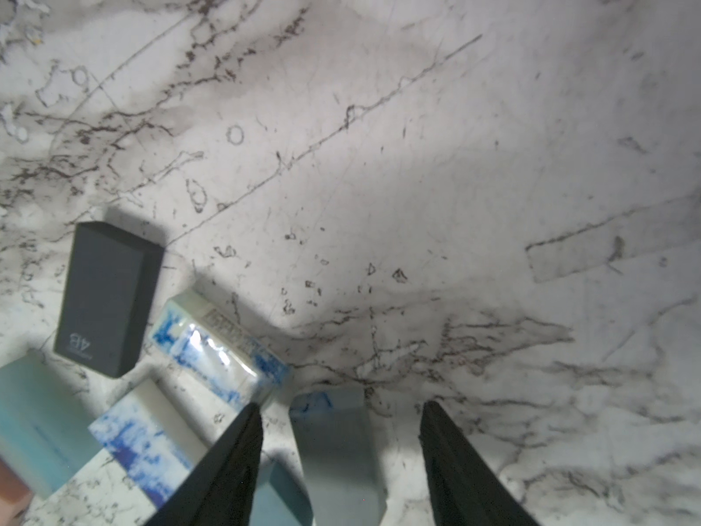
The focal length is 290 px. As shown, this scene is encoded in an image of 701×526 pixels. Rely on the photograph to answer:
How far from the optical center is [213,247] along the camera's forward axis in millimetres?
98

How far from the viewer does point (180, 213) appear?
9.7cm

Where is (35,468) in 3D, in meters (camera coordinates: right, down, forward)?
(-0.109, 0.066, 0.101)

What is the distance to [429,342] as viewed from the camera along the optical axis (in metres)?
0.098

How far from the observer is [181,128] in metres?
0.092

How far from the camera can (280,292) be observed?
0.325 ft

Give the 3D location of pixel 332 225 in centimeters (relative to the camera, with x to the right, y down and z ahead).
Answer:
(-0.6, -1.1, 9.3)

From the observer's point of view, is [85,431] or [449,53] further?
[85,431]

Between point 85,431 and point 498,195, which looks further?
point 85,431

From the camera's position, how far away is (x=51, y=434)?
0.102 meters

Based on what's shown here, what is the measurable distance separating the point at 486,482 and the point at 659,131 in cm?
9.7

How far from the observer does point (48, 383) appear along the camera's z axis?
0.108 meters

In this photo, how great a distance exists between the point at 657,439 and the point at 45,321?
0.215 metres

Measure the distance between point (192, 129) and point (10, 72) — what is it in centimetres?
6.5

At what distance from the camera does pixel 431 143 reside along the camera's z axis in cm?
8.7

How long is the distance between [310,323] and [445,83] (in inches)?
3.15

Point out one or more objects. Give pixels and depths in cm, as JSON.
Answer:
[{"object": "pale matte rectangular eraser", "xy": [334, 450], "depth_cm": 9.9}]
